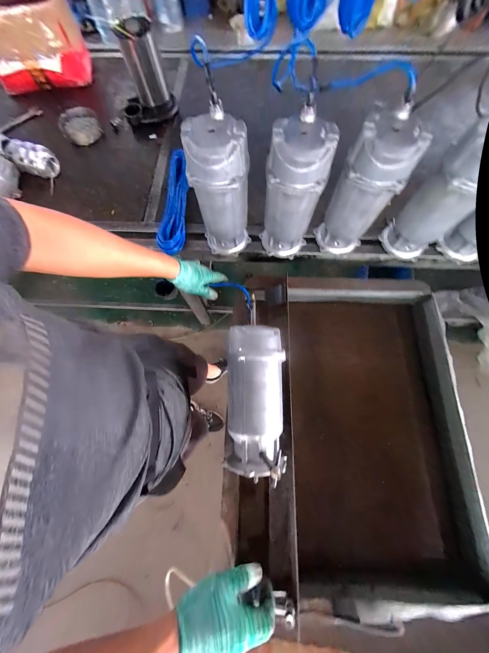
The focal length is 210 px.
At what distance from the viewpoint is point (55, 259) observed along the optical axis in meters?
0.349

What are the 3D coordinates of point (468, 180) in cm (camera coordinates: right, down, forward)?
(44.5, -29.1, 42.7)

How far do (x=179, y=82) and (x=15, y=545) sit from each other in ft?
5.418

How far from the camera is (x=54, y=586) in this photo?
0.591 ft

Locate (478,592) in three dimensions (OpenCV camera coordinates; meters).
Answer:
(0.480, 0.545, 0.440)

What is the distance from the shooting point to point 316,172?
412 millimetres

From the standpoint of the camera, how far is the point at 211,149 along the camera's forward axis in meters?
0.387

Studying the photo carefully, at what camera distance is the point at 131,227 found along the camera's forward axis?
27.64 inches

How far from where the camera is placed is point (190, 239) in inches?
27.52

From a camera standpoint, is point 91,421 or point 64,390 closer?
point 64,390

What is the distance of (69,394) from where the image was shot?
20.8 cm

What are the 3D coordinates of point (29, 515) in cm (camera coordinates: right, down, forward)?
(-16.4, 14.4, 16.4)

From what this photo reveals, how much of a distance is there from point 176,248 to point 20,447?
57.6cm

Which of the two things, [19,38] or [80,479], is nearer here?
[80,479]

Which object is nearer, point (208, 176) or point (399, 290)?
point (208, 176)

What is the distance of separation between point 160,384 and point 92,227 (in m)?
0.294

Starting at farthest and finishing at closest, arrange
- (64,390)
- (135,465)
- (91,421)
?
(135,465) > (91,421) > (64,390)

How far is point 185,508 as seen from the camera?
1184mm

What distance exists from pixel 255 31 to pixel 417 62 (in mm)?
891

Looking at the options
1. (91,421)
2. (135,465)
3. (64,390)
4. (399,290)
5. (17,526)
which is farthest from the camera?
(399,290)

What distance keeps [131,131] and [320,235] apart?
0.863 metres

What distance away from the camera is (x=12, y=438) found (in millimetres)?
158

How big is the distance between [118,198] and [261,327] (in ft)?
2.409
